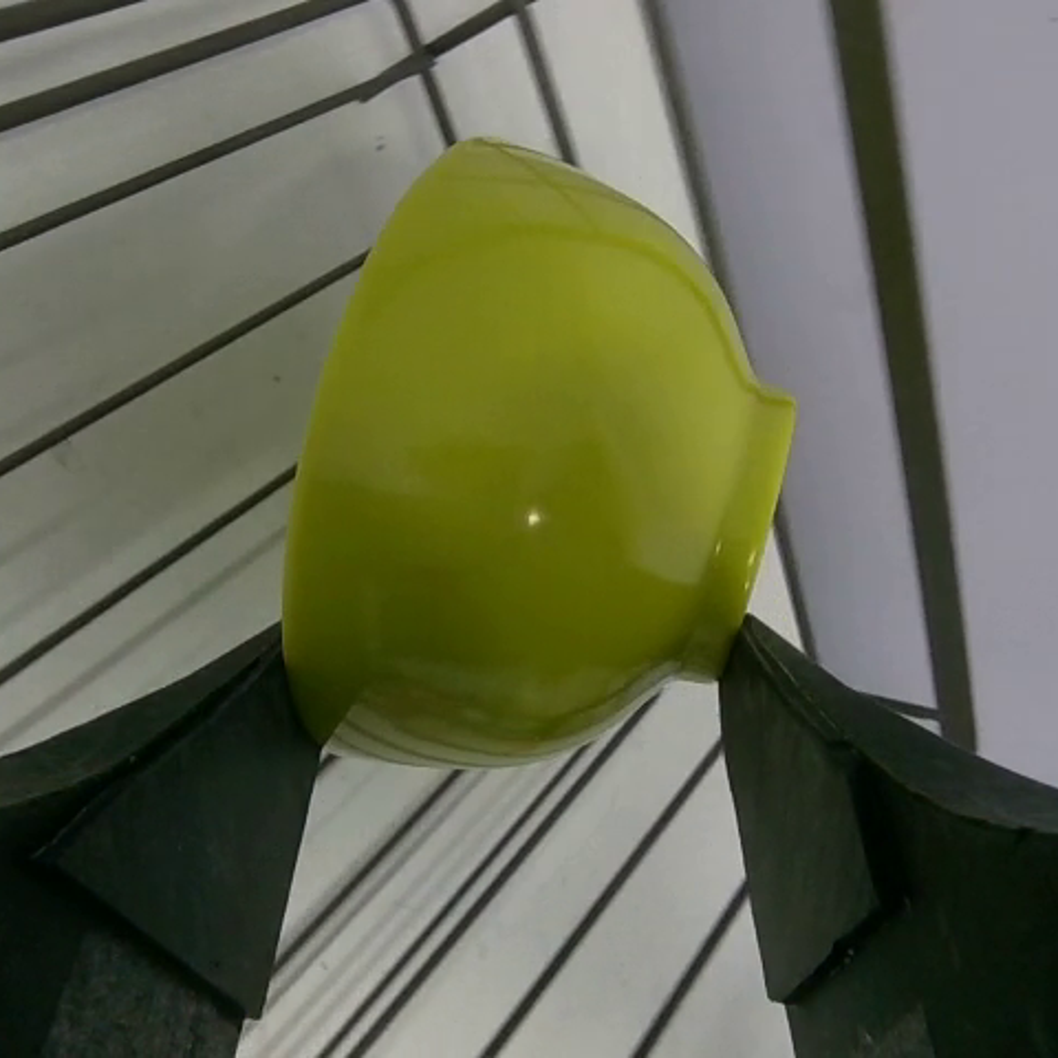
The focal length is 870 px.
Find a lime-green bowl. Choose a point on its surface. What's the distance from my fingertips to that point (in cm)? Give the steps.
Where the fingertips would meet: at (521, 632), depth ~ 14.9 cm
Lime-green bowl: at (547, 441), depth ~ 11.0 cm
Ahead = object depth - fingertip depth = 11.0 - 14.9 = -3.9 cm
Right of the fingertips ~ 0.5 cm
Down from the fingertips ~ -2.9 cm
Distance = sqrt(ahead**2 + right**2 + down**2) = sqrt((-3.9)**2 + 0.5**2 + (-2.9)**2) = 4.9 cm
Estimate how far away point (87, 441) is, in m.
0.168
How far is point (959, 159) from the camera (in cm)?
27.3
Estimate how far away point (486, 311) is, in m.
0.110
